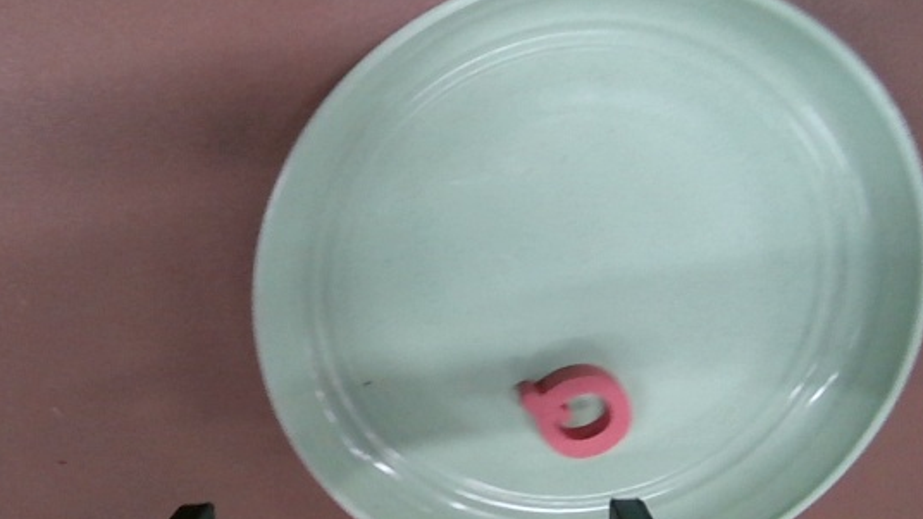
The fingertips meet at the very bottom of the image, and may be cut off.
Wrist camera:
fingertips—the pinkish-red letter at pixel x=579, y=409 distance?
=> 8.3 cm
